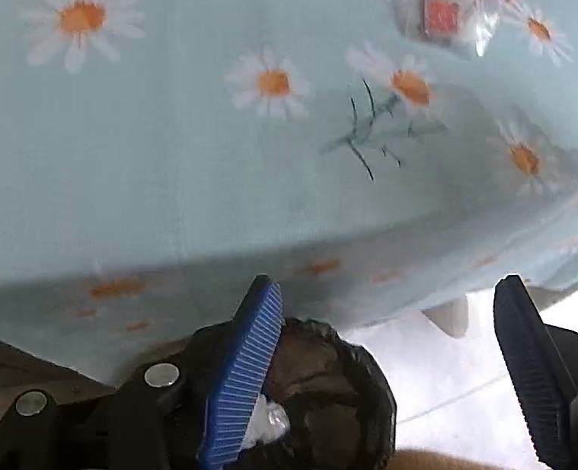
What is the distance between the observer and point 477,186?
0.219 metres

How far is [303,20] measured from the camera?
229 millimetres

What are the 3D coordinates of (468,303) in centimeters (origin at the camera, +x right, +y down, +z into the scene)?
(47.0, 19.2, 118.4)

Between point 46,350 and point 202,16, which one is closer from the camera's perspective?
point 202,16

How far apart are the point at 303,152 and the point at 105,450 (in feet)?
0.499

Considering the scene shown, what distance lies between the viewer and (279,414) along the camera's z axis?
567mm

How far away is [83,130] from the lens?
0.591ft

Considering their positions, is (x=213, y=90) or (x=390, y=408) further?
(x=390, y=408)

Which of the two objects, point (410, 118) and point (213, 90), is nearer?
point (213, 90)

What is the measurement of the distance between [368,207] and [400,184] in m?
0.021

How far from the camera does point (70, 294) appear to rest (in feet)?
0.598

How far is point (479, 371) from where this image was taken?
113.3cm

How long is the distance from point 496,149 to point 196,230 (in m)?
0.162

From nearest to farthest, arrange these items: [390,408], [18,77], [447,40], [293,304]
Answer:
[18,77] → [447,40] → [293,304] → [390,408]

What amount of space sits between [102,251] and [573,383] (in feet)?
0.509

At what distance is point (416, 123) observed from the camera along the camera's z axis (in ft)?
0.732

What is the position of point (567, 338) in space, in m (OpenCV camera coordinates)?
(0.056, 0.023, 0.083)

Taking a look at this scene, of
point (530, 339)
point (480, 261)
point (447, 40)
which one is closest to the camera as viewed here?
point (530, 339)

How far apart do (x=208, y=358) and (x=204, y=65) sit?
0.498ft

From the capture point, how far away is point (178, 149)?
188mm

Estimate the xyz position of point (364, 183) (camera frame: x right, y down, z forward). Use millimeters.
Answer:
(33, -22, 204)

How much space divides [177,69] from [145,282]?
9.3cm

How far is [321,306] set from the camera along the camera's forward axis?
1.284 feet
